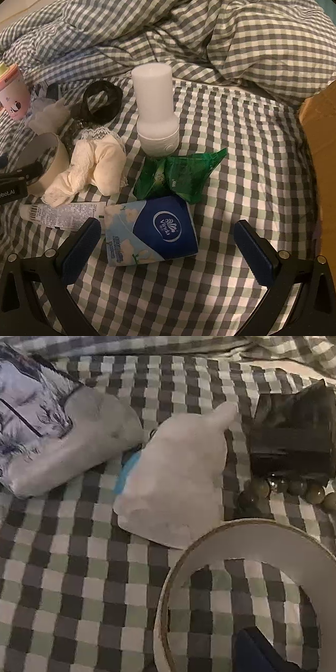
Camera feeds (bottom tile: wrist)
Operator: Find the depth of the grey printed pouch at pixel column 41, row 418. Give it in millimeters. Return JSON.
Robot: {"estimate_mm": 145}
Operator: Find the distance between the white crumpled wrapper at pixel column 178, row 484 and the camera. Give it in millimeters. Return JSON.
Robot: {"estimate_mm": 122}
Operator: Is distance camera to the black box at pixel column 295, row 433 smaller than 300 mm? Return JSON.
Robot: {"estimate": true}
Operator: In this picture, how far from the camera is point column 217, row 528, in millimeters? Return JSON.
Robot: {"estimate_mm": 116}
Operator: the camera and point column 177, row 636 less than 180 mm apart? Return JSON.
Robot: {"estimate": true}
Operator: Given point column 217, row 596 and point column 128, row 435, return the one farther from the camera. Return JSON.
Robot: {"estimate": "point column 128, row 435"}
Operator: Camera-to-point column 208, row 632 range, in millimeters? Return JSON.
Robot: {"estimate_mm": 121}
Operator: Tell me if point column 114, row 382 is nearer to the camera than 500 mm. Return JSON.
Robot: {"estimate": true}
